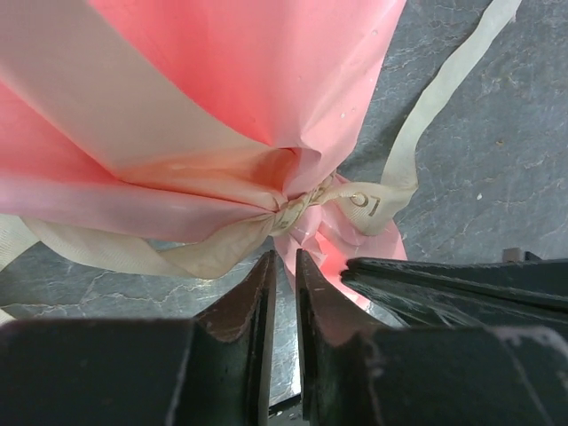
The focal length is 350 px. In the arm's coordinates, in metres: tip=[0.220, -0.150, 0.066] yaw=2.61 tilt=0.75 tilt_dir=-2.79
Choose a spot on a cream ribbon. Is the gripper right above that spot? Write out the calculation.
Cream ribbon: pixel (369, 204)
Spot straight below the gripper: (233, 219)
Gap right in the picture ≈ 0.063 m
Gap up in the picture ≈ 0.010 m
Picture right, in the arm's axes = (cos(yaw), sin(yaw)) = (cos(2.61), sin(2.61)) = (-0.862, 0.507)
Picture up, in the arm's axes = (-sin(yaw), cos(yaw)) = (-0.507, -0.862)
Move = gap right × picture right + gap up × picture up = 0.063 × (-0.862, 0.507) + 0.010 × (-0.507, -0.862) = (-0.059, 0.023) m
Target = tip + move = (0.220, -0.150) + (-0.059, 0.023) = (0.161, -0.127) m
Length of the move = √((-0.059)² + 0.023²) = 0.063 m
Lined up (within 0.02 m)? 0.063 ≥ 0.02, so no
